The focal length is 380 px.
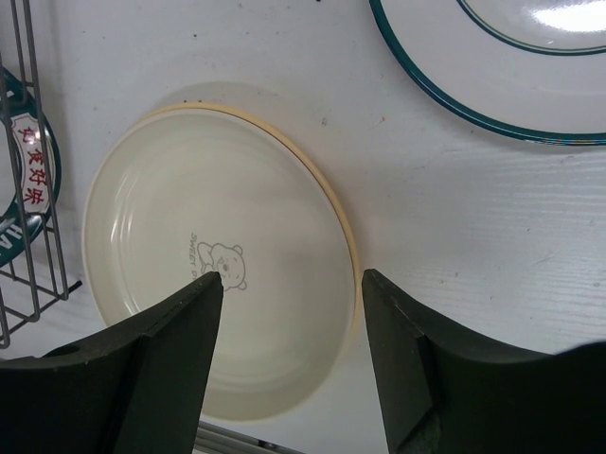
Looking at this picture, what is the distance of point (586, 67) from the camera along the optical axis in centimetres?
15.6

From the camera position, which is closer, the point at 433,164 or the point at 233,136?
the point at 433,164

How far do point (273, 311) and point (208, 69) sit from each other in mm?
160

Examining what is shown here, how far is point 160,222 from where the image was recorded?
27.4cm

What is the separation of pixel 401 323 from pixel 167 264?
0.759ft

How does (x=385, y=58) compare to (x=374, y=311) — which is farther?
(x=385, y=58)

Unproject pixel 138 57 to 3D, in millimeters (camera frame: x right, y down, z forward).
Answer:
(-109, -113, 244)

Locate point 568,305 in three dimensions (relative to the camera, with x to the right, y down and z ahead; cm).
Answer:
(13.1, 3.7, 18.4)

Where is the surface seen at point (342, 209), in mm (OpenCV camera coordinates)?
(21, -11, 208)

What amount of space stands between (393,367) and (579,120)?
0.142 m

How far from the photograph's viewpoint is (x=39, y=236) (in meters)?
0.321

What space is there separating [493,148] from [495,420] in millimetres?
156

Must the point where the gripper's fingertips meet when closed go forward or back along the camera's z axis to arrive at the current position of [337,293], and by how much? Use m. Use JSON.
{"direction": "forward", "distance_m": 0.082}

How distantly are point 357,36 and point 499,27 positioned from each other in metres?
0.065

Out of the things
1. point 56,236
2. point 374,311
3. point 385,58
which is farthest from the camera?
point 56,236

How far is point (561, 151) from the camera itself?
0.550 ft

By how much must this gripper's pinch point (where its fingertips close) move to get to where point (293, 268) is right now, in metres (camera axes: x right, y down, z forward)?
(-0.002, 0.005, 0.091)

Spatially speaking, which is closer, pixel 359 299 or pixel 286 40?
pixel 286 40

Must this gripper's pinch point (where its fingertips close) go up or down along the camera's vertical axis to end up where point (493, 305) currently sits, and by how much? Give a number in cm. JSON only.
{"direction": "down", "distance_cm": 2.1}

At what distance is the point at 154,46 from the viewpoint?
237 mm

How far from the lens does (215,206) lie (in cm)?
25.1

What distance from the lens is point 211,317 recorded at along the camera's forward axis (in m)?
0.132

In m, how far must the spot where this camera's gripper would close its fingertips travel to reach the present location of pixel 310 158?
0.091

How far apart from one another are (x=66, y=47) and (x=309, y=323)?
0.259 meters

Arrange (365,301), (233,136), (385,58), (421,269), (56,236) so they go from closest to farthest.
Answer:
1. (365,301)
2. (385,58)
3. (421,269)
4. (233,136)
5. (56,236)

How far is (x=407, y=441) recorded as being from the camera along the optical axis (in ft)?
0.281

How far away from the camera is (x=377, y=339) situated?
0.118 meters
